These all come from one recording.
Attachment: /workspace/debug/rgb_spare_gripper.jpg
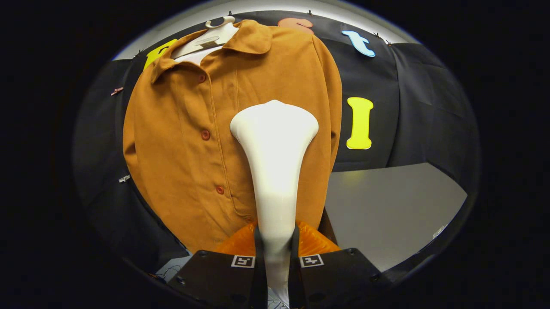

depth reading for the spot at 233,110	17.1 cm
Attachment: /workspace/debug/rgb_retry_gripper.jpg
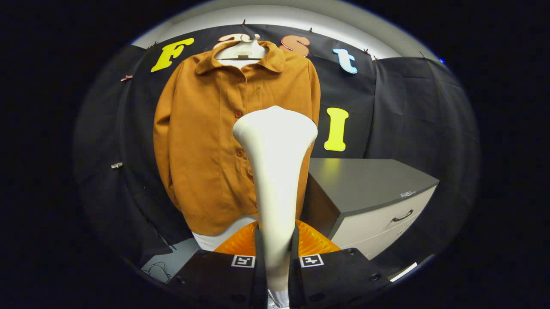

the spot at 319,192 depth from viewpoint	27.6 cm
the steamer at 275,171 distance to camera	11.4 cm
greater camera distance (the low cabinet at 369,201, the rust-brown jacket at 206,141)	the rust-brown jacket
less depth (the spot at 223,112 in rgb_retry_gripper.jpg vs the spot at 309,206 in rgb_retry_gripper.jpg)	the spot at 223,112 in rgb_retry_gripper.jpg
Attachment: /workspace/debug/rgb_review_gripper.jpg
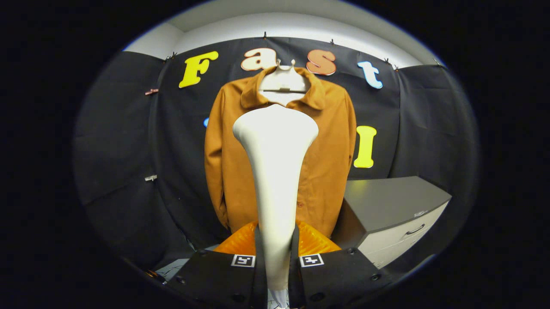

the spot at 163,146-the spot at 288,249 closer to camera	the spot at 288,249
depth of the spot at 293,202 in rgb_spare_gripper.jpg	11.6 cm
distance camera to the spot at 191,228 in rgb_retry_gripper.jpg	33.1 cm
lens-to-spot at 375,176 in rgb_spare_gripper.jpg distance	29.6 cm
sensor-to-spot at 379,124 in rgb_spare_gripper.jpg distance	61.0 cm
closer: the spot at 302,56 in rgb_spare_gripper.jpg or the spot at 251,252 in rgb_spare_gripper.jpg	the spot at 251,252 in rgb_spare_gripper.jpg
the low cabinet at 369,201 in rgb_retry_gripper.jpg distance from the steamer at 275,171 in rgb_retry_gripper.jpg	21.4 cm
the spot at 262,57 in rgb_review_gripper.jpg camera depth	64.8 cm
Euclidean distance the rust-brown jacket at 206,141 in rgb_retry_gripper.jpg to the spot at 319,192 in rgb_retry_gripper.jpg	28.3 cm
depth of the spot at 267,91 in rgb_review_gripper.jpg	35.5 cm
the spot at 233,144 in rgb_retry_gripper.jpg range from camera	30.5 cm
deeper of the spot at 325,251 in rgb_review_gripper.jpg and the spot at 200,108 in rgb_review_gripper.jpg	the spot at 200,108 in rgb_review_gripper.jpg
